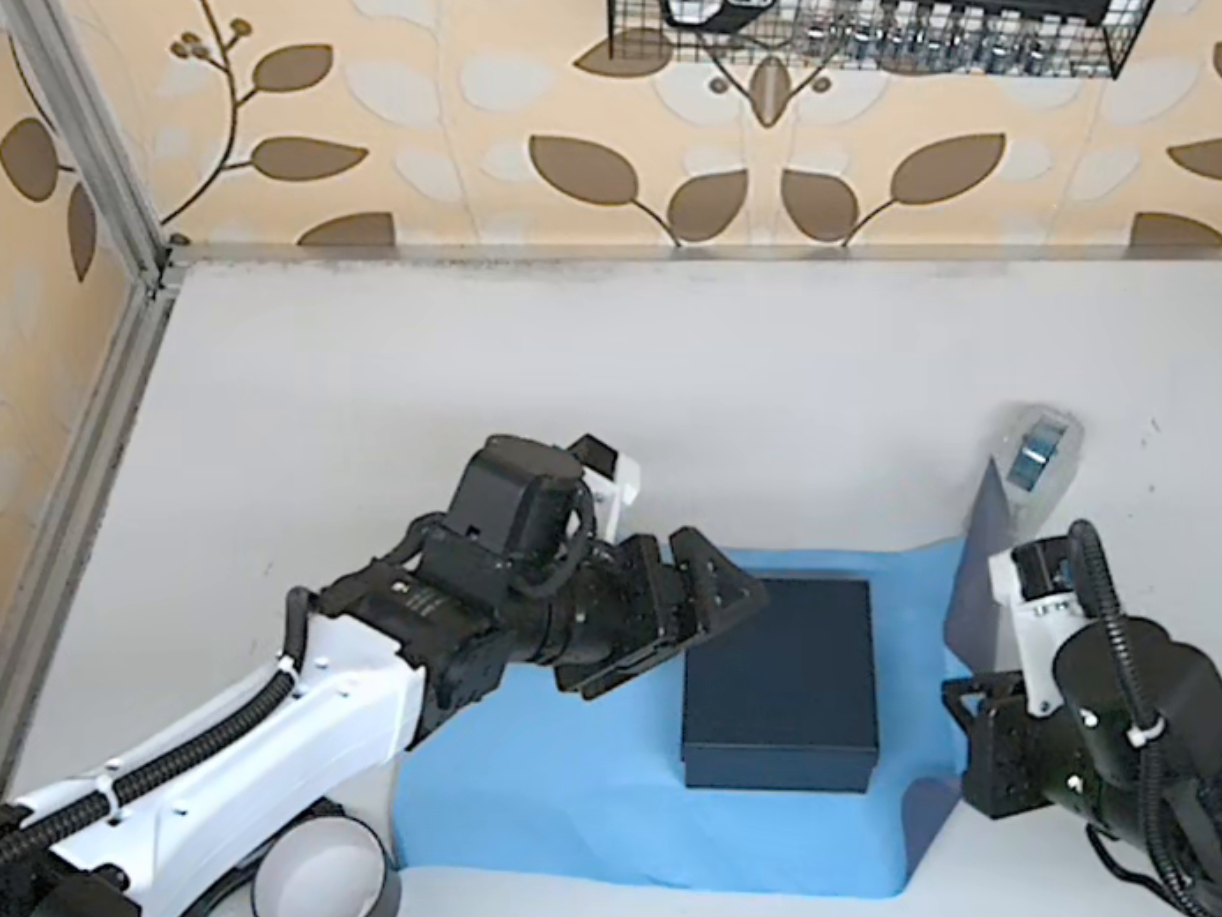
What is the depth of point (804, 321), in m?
1.23
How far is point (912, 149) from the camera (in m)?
1.18
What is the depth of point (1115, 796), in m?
0.61
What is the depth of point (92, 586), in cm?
102.3
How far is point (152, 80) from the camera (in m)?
1.12
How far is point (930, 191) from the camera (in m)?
1.21
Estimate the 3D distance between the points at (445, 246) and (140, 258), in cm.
29.0
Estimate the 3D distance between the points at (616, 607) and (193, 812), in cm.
29.4
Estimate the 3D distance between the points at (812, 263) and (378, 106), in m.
0.43
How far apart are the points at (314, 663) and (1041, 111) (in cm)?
82.0
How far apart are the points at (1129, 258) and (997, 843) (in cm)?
61.8
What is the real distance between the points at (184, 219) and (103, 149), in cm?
11.2
